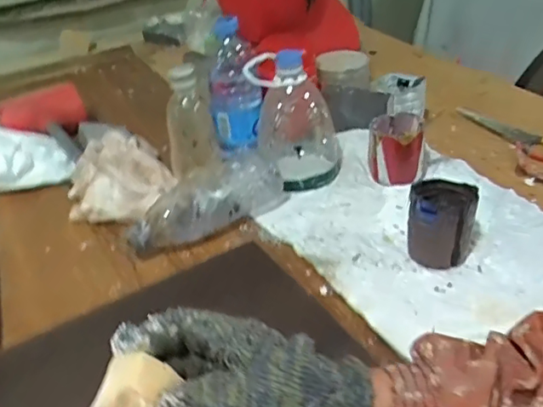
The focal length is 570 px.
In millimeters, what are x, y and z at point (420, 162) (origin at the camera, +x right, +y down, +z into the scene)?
(180, -50, 689)

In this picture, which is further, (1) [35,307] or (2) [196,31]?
(2) [196,31]

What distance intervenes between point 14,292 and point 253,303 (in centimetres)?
27.3

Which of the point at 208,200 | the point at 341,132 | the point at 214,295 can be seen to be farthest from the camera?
the point at 341,132

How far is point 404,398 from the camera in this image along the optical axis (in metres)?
0.33

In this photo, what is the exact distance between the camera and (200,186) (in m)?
0.62

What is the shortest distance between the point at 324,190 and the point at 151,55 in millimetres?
601

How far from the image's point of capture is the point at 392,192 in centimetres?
70.3

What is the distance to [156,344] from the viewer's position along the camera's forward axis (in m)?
0.33

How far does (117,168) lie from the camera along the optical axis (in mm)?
724

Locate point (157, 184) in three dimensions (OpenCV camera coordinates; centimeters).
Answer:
(-14.4, -2.4, 72.0)

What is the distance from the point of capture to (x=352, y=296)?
56.5 centimetres

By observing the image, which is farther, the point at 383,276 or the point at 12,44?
the point at 12,44

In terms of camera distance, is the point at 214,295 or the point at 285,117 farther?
the point at 285,117

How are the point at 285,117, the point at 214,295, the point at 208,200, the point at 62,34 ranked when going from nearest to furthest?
the point at 214,295, the point at 208,200, the point at 285,117, the point at 62,34

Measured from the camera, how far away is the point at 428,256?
1.947ft

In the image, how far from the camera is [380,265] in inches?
23.78

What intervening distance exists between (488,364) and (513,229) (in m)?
0.36

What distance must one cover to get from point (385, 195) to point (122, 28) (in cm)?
79.6

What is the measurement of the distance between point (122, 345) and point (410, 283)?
1.109 feet

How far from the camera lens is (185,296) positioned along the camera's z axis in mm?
555

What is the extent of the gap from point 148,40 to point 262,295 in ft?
2.75

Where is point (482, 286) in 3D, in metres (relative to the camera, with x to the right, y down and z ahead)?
(0.212, 0.083, 0.571)
